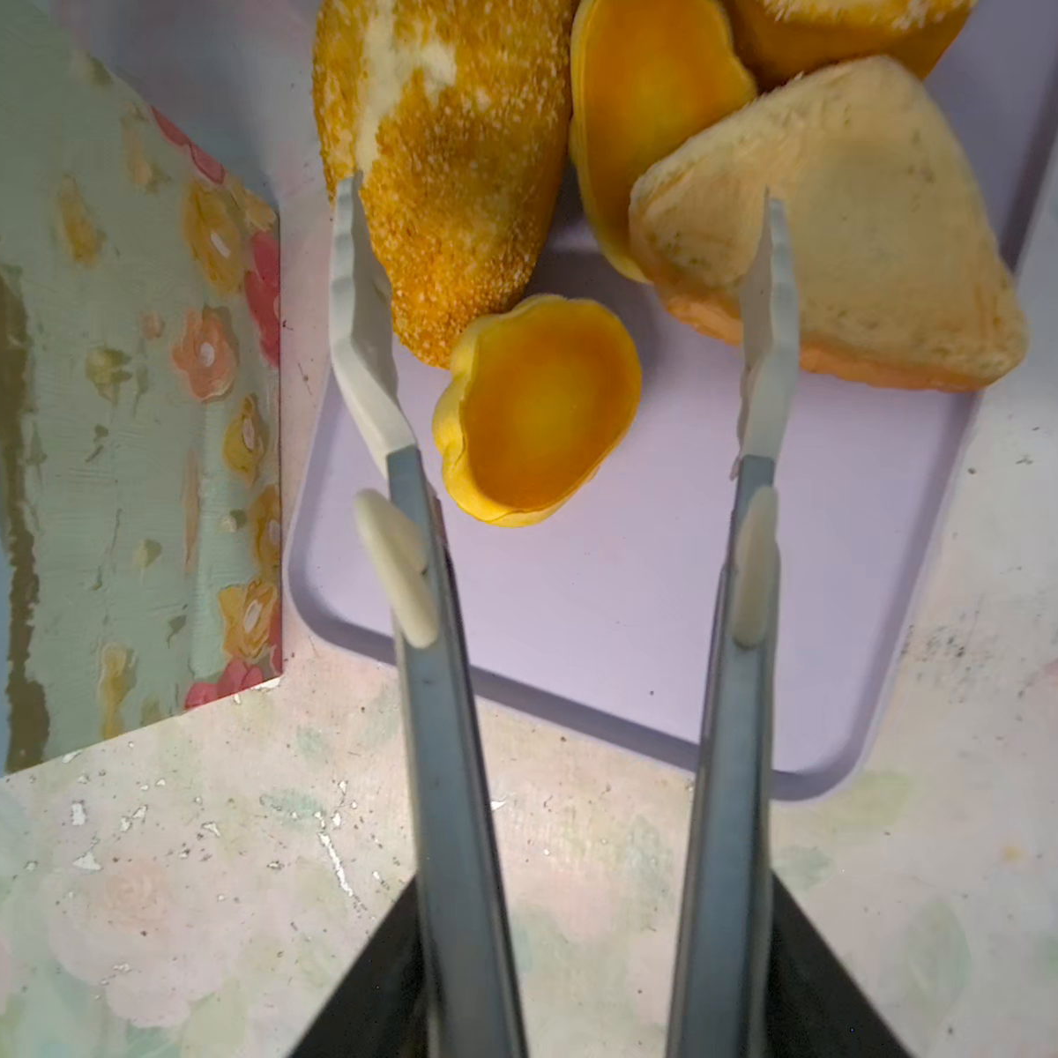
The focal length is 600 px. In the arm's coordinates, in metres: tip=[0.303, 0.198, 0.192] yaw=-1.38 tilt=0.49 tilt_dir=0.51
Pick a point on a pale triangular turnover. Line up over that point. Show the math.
Pale triangular turnover: pixel (868, 230)
Where the gripper would land: (577, 895)
Error right in the picture ≈ 0.080 m
Error up in the picture ≈ 0.153 m
Picture right, in the arm's axes = (cos(yaw), sin(yaw)) = (cos(-1.38), sin(-1.38)) = (0.190, -0.982)
Picture up, in the arm's axes = (-sin(yaw), cos(yaw)) = (0.982, 0.190)
Move = error right · picture right + error up · picture up = 0.080 · (0.190, -0.982) + 0.153 · (0.982, 0.190) = (0.165, -0.049) m
Goal = tip + move = (0.303, 0.198) + (0.165, -0.049) = (0.468, 0.149) m
Distance to move = √(0.165² + (-0.049)²) = 0.172 m
Lined up before moving (within 0.02 m)? 0.172 ≥ 0.02, so no
